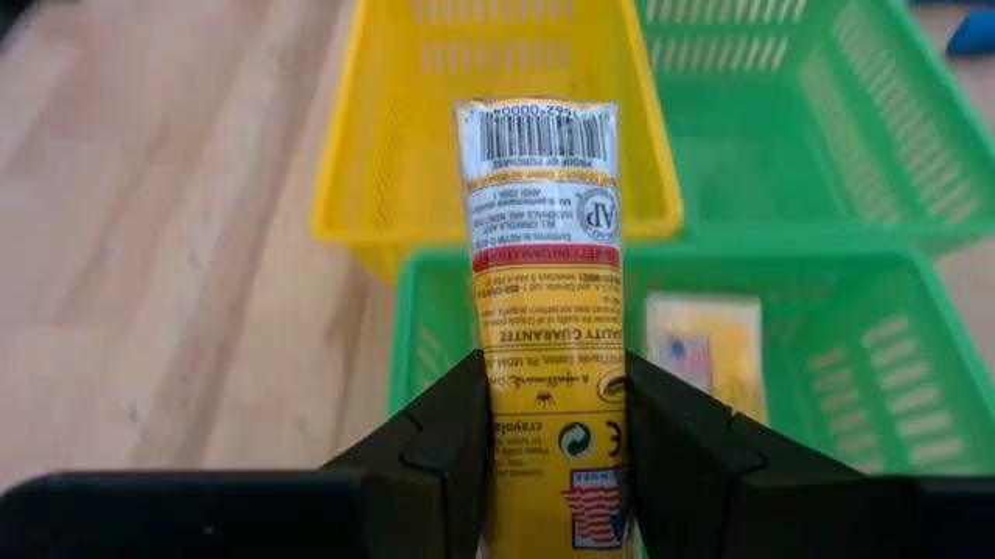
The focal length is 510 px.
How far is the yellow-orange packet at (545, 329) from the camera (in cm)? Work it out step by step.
Actual span: about 2.6 cm
Edge pixels: (478, 331), (622, 327)
Span in the image = sqrt((622 - 478)^2 + (331 - 327)^2) = 144 px
Depth = focal length * actual span / span in the image = 510 * 2.6 / 144 = 9.2 cm
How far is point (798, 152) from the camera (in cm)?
23.9
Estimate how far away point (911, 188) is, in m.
0.189
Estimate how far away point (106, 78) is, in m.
0.272
